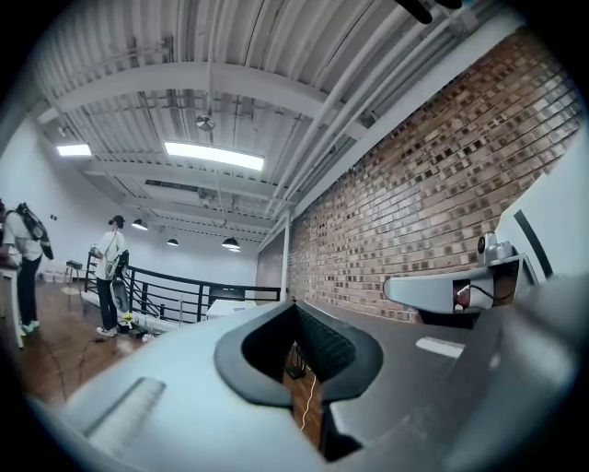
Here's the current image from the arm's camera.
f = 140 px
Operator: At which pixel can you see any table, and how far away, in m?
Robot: 229,306, 1.61 m
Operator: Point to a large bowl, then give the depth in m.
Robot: not in frame
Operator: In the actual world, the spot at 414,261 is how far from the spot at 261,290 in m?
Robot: 2.43
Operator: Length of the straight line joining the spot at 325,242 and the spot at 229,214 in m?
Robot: 3.55
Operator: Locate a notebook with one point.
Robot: no notebook in this image
